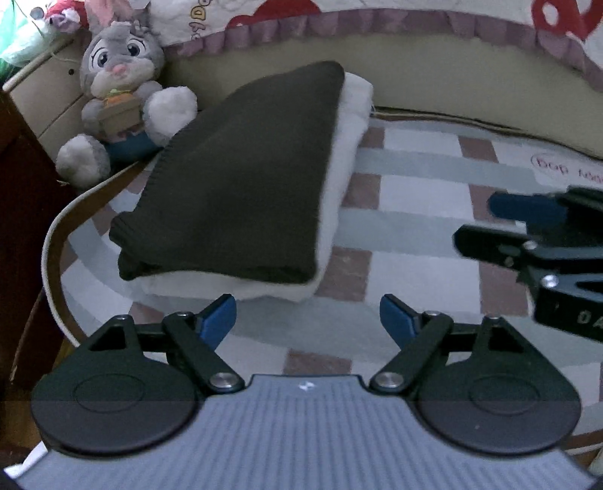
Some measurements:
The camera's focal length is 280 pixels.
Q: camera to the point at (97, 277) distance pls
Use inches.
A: The point at (97, 277) sits about 13.1 in away.
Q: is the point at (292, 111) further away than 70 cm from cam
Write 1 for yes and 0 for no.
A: 0
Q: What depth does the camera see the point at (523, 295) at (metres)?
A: That's 0.257 m.
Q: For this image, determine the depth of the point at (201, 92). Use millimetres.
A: The depth is 572 mm.
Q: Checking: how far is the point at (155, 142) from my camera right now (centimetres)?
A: Estimated at 47.1 cm.
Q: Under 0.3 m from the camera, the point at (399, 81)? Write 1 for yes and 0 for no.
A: 0
